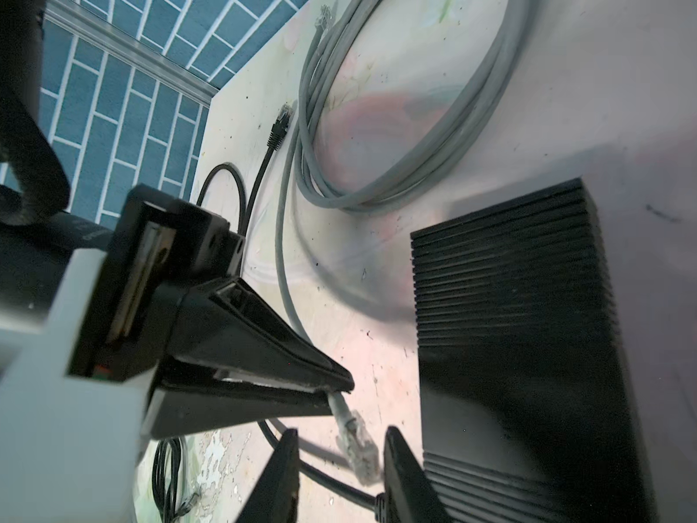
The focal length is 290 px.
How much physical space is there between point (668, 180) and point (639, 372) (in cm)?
6.2

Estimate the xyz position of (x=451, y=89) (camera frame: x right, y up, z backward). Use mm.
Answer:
(60, 93, -177)

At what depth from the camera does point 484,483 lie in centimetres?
10.1

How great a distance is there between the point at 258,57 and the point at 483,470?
50.7 cm

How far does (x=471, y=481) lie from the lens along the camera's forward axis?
10.3 centimetres

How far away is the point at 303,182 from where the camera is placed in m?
0.268

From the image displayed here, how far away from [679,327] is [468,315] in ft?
0.201

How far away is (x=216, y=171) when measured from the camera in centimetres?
46.6

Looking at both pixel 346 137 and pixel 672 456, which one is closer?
pixel 672 456

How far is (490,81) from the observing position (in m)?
0.161

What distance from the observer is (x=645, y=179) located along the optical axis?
11.0 cm

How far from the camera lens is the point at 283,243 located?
0.278 meters

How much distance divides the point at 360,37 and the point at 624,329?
26.2 cm

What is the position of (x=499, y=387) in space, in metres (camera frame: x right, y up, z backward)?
(0.053, -0.041, -0.104)

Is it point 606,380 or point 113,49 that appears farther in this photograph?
point 113,49

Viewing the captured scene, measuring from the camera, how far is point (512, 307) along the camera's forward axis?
10.7cm

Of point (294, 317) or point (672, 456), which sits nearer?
point (672, 456)
